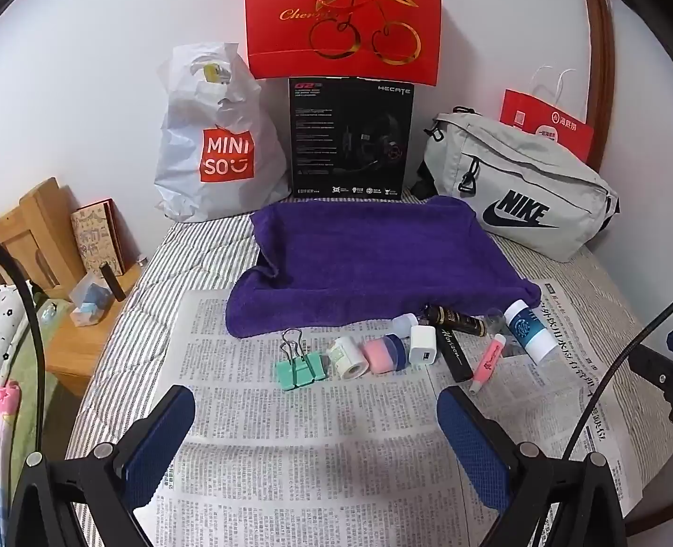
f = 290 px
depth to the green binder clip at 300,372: 246 millimetres.
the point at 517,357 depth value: 273 millimetres.
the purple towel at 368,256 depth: 392 millimetres.
